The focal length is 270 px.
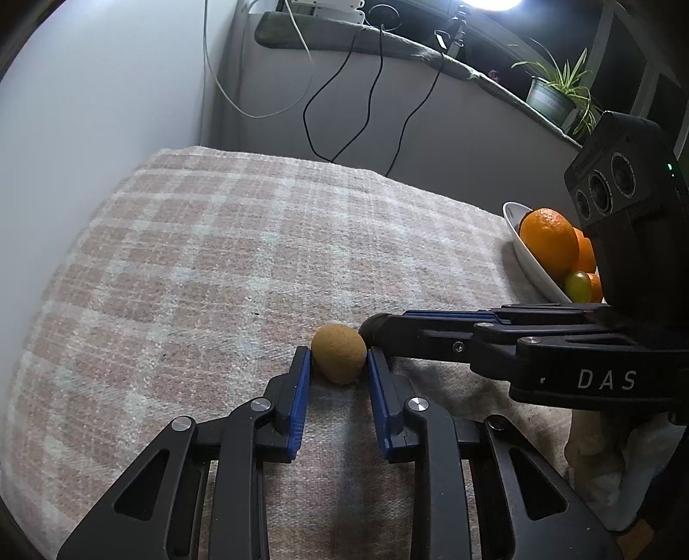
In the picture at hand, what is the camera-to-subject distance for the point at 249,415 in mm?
73

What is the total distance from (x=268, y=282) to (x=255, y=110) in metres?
0.459

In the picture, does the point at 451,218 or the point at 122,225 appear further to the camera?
the point at 451,218

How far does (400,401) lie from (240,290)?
10.1cm

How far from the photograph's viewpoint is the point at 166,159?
0.203 metres

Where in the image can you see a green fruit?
(578, 285)

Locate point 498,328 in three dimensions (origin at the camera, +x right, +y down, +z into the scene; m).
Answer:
(0.058, 0.015, 0.083)

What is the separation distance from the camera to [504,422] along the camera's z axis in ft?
0.214

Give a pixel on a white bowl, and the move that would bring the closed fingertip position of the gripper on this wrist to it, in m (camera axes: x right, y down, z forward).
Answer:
(527, 254), offset (0.172, -0.064, 0.066)

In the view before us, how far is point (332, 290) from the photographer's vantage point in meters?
0.155

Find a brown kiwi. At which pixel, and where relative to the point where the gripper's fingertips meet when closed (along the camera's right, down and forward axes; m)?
(339, 353), offset (0.000, -0.006, -0.018)

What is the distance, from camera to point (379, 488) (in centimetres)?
8.9

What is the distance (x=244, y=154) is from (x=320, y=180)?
8.7 cm

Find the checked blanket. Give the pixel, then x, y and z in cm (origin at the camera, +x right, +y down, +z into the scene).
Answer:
(193, 258), at (-8.8, -1.7, 14.3)

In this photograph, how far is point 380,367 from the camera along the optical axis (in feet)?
0.341

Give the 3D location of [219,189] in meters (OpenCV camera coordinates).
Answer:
(-0.098, -0.079, 0.189)

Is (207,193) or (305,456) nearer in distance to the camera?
(305,456)

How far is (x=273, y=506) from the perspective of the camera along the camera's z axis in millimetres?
75

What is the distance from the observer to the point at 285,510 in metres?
0.075

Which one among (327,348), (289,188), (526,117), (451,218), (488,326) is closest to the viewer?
(488,326)

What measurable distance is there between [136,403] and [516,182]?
31.16 inches
